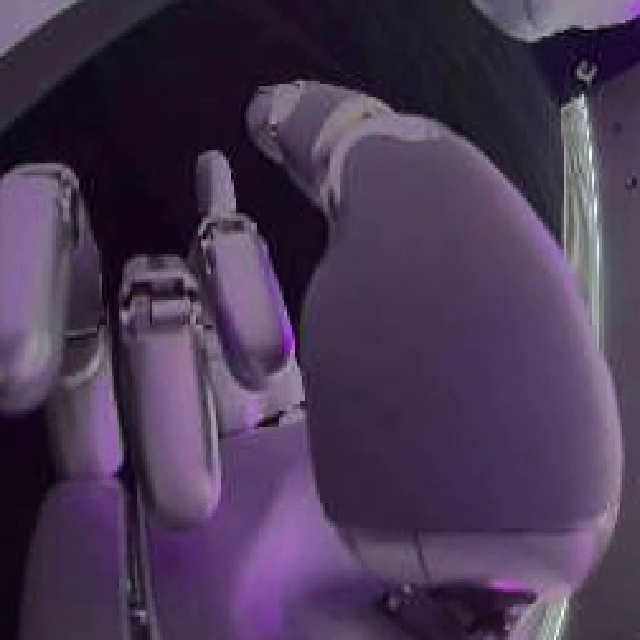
### If I'm looking through this camera, how far away is the surface at x=49, y=69, in centimetres? Answer in a sentence.
As far as I can tell, the surface at x=49, y=69 is 18.5 cm from the camera.

### If I'm looking through this camera, how far away is the surface at x=16, y=87, in centimetres? Answer in a sentence.
As far as I can tell, the surface at x=16, y=87 is 16.3 cm from the camera.

### If I'm looking through this camera, how far away is the surface at x=34, y=82, in centimetres? Answer in a sentence.
As far as I can tell, the surface at x=34, y=82 is 17.8 cm from the camera.

